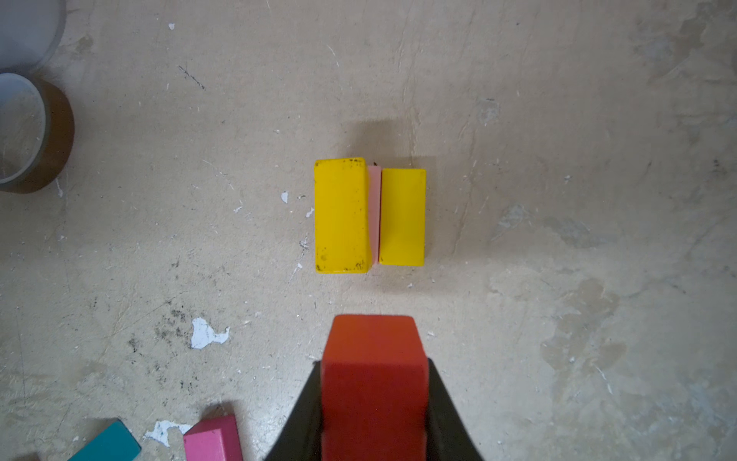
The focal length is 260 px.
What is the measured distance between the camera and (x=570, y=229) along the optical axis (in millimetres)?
167

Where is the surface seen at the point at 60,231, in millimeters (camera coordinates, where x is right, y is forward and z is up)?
(-249, 209, -2)

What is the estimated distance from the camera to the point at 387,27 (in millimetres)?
189

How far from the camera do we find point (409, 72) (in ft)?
0.607

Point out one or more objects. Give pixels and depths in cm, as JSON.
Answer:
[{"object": "cleaner yellow brick", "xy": [402, 217], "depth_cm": 16.5}, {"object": "scuffed yellow block", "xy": [341, 215], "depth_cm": 14.1}, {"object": "pink block", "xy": [374, 215], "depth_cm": 15.6}, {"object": "red block", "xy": [375, 392], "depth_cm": 7.1}]

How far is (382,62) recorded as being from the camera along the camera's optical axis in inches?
7.39

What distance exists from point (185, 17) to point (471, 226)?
0.884ft

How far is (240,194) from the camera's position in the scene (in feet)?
0.636

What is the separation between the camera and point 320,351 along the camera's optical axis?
0.180 meters

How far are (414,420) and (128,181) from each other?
25.7 cm

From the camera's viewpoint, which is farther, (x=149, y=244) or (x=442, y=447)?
(x=149, y=244)

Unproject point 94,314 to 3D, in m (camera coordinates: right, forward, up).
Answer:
(-0.212, 0.202, -0.062)

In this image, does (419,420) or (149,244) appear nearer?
(419,420)

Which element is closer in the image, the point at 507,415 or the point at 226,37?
the point at 507,415

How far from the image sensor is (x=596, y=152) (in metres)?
0.168

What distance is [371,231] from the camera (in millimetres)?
148

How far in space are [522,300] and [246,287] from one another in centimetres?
18.9

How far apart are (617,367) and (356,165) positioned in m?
0.196
